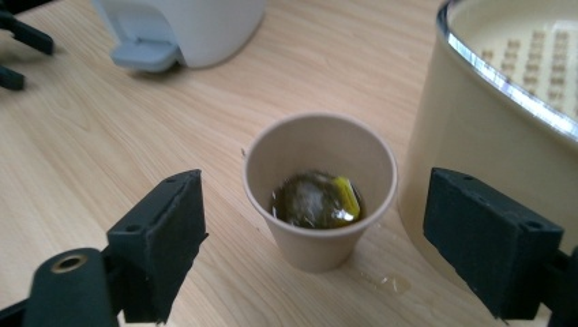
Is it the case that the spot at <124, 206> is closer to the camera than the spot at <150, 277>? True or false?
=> False
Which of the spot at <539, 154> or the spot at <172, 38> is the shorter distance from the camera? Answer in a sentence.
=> The closer one is the spot at <539, 154>.
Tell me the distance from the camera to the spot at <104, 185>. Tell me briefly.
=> Close to 242 millimeters.
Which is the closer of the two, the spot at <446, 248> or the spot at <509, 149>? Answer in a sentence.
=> It looks like the spot at <446, 248> is nearer.
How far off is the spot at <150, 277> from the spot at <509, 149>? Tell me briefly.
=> About 122 millimeters.
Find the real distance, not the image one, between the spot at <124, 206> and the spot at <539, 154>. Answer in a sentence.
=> The distance is about 252 millimeters.
